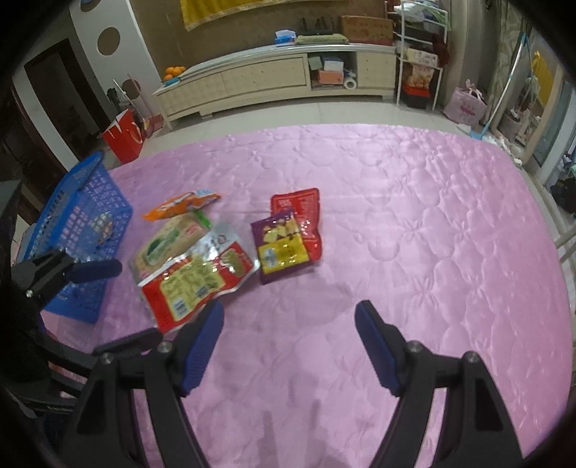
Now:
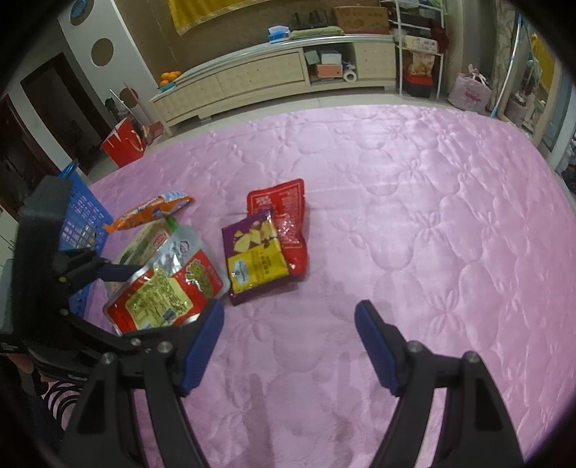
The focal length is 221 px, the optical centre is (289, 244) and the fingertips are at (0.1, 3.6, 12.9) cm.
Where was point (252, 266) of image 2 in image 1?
[280, 253]
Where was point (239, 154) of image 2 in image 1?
[259, 160]
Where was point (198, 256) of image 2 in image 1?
[233, 246]
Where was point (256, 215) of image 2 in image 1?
[280, 214]
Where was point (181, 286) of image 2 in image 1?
[216, 268]
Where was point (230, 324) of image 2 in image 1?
[260, 298]
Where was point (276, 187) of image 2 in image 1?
[296, 192]
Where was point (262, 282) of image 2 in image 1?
[288, 266]
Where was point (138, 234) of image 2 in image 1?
[166, 224]
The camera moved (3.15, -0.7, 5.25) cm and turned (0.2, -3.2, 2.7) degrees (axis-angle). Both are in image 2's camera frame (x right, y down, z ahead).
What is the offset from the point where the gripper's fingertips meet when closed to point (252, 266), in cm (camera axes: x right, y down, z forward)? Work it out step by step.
Same point in image 1: (280, 253)
Lens distortion: small
Without the rotation = (280, 253) rotated by (-0.2, 3.2, -2.7) degrees = (293, 254)
Parallax in x = 293 - 252 = 41 px
Pixels from centre = 293 - 289 = 4 px
Depth = (focal length * move right - pixels from centre * move ahead) / parallax = (221 * 3.15 - 4 * 5.25) / 41 = (696.15 - 21) / 41 = 675.15 / 41 = 16.5 cm
Right of the camera = (x - centre x) * depth / focal length = (252 - 289) * 16.5 / 221 = -2.8 cm
Down from the camera = (y - centre y) * depth / focal length = (266 - 244) * 16.5 / 221 = 1.6 cm
Offset = (right, down, depth) - fingertips = (-2.8, 1.6, 16.5) - (0.1, 3.6, 12.9) = (-2.9, -2.0, 3.6) cm
Between the fingers? no
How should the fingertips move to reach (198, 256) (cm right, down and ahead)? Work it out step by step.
Same point in image 1: (233, 246)
Lens distortion: too large to triangulate
Estimated depth ~ 18.5 cm
Right of the camera ~ -8.1 cm
Down from the camera ~ 1.0 cm
Offset = (right, down, depth) - fingertips = (-8.1, 1.0, 18.5) - (0.1, 3.6, 12.9) = (-8.2, -2.6, 5.6) cm
Between the fingers? no
